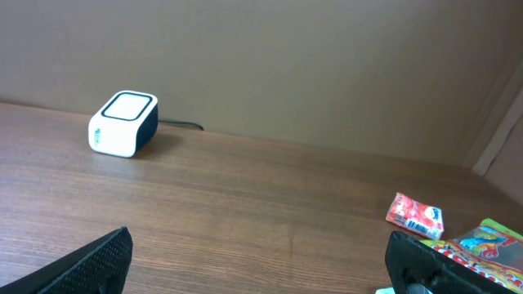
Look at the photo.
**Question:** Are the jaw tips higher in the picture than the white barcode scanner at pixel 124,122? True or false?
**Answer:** False.

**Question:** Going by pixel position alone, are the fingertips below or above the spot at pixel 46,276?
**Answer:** Above.

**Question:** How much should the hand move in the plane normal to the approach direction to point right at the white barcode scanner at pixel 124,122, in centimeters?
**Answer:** 23.8 centimetres to the left; 8.4 centimetres down.

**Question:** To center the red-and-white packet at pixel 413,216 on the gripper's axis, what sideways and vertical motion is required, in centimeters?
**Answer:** 23.2 centimetres to the right; 19.1 centimetres down.

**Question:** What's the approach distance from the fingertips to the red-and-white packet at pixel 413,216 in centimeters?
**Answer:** 24.9 centimetres.

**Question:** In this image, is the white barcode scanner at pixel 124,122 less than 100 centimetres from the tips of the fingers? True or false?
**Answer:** True.

